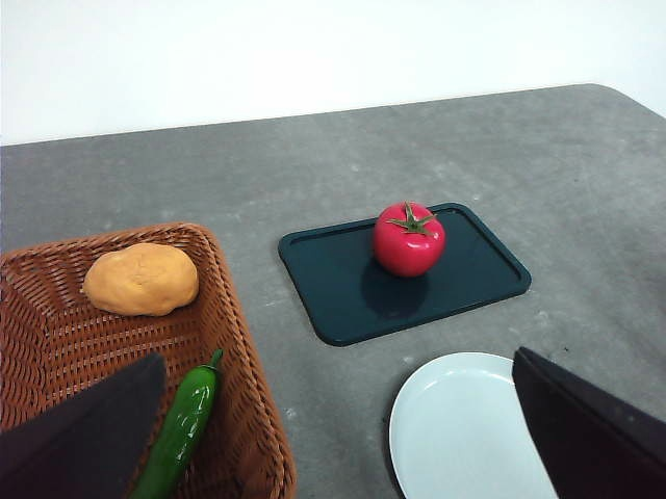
Horizontally, the gripper falls on this side of the green pepper in the photo: right
To place the green pepper at the tomato at [408, 237], the robot would have to move it horizontally to the right in the image.
Sliding the tomato at [408, 237] over to the green pepper would move it in the image in this vertical direction: down.
